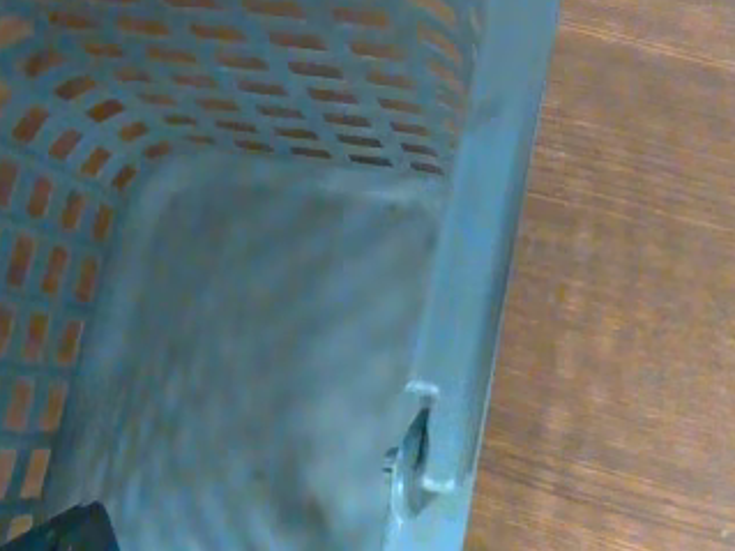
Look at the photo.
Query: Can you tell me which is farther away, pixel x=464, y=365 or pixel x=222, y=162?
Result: Pixel x=222, y=162.
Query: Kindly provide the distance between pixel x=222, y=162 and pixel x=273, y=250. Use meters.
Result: 0.06 m.
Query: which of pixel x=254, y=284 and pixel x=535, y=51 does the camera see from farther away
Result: Pixel x=254, y=284.
